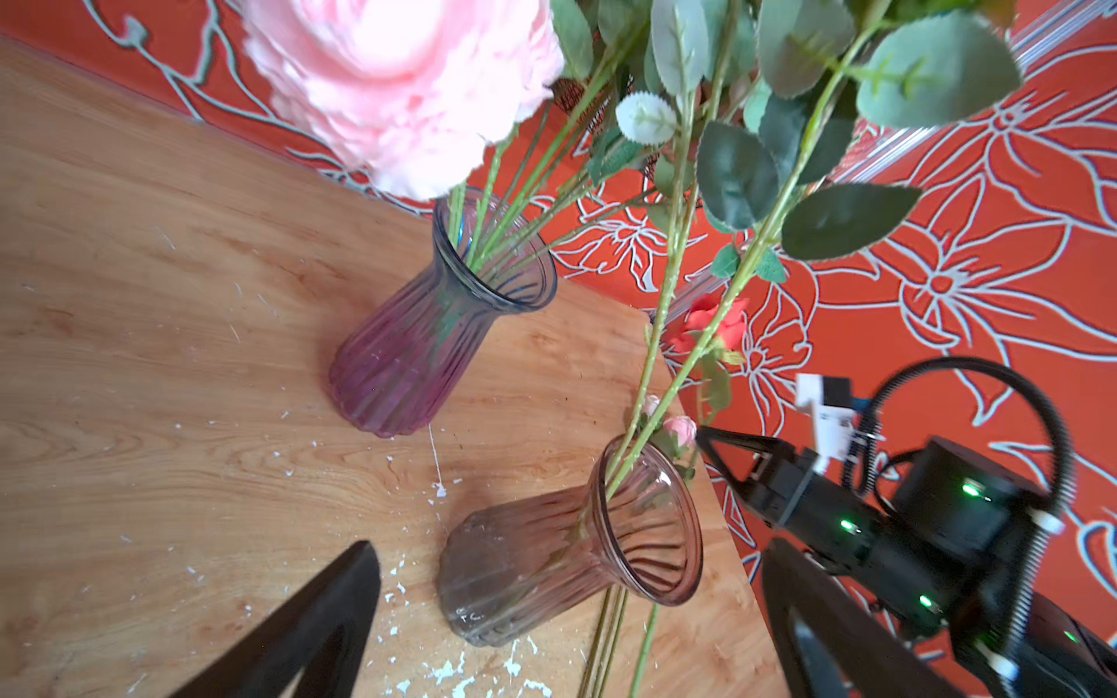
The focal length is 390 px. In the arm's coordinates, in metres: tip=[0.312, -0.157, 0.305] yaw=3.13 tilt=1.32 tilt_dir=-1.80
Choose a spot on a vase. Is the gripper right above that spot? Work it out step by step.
Vase: at (533, 554)
Going straight down, the gripper lands at: (272, 681)
Error right in the picture ~ 0.109 m
Error up in the picture ~ 0.061 m
Picture right, in the arm's axes = (cos(yaw), sin(yaw)) = (cos(3.13), sin(3.13)) = (-1.000, 0.012)
Picture up, in the arm's axes = (-sin(yaw), cos(yaw)) = (-0.012, -1.000)
Move = error right * picture right + error up * picture up = 0.109 * (-1.000, 0.012) + 0.061 * (-0.012, -1.000) = (-0.110, -0.060) m
Target = tip + move = (0.312, -0.157) + (-0.110, -0.060) = (0.202, -0.217) m
Length of the move = sqrt((-0.110)**2 + (-0.060)**2) = 0.125 m
Lined up (within 0.02 m)? 0.125 >= 0.02, so no
